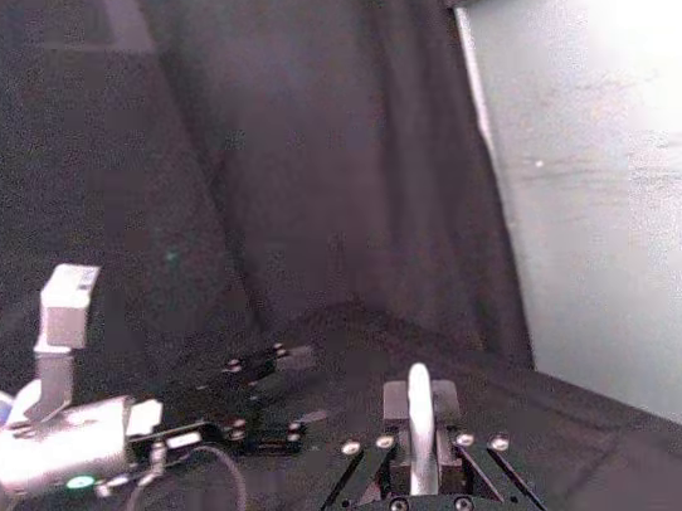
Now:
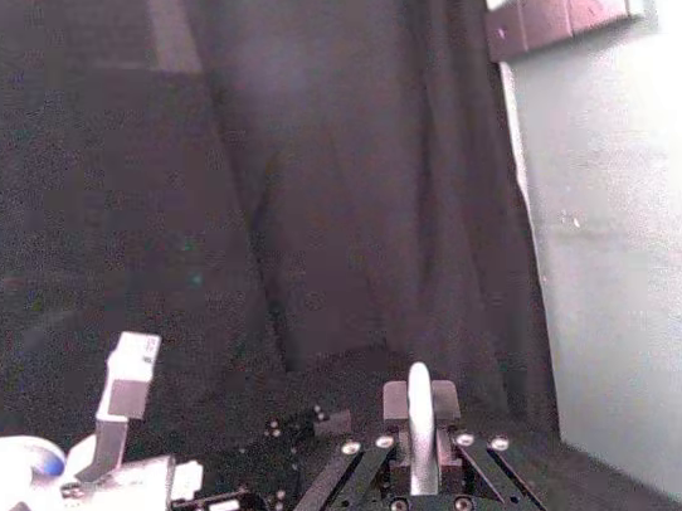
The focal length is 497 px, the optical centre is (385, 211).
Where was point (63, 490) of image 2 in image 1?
[13, 430]
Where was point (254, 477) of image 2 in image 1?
[214, 410]
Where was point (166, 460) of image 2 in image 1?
[122, 399]
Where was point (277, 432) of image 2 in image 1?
[236, 368]
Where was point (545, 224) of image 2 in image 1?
[509, 169]
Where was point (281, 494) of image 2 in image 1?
[239, 422]
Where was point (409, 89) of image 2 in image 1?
[365, 40]
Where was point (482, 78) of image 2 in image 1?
[438, 25]
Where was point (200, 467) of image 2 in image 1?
[159, 405]
